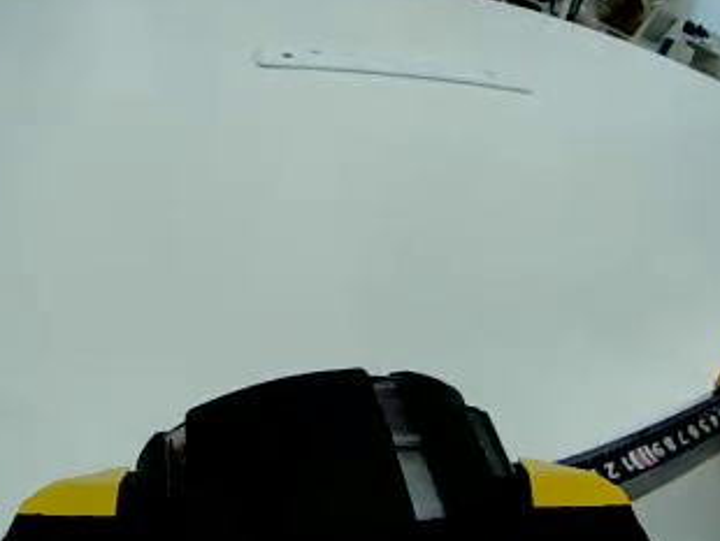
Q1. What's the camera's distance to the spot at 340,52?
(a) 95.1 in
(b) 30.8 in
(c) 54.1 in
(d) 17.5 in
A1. d

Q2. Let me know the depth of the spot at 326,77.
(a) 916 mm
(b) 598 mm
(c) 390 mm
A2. c

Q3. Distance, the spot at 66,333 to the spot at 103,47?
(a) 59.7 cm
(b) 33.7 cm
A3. b

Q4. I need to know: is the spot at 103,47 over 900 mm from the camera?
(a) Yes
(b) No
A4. b

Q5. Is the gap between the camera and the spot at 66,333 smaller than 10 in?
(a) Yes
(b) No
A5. a

